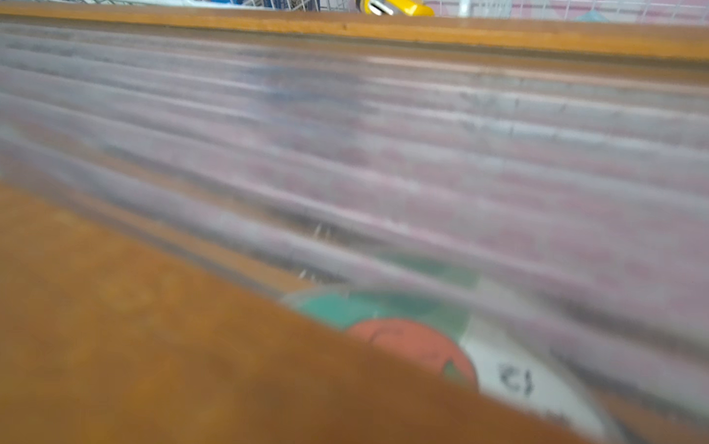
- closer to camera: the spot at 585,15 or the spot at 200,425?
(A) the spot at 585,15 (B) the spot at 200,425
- B
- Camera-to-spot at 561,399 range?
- 0.7 in.
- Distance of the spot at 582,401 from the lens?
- 0.7 in.
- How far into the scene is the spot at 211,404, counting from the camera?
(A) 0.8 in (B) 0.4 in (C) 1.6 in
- A
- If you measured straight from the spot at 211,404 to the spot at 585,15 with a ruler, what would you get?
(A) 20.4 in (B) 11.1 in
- B
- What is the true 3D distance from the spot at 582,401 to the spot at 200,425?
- 0.8 in.
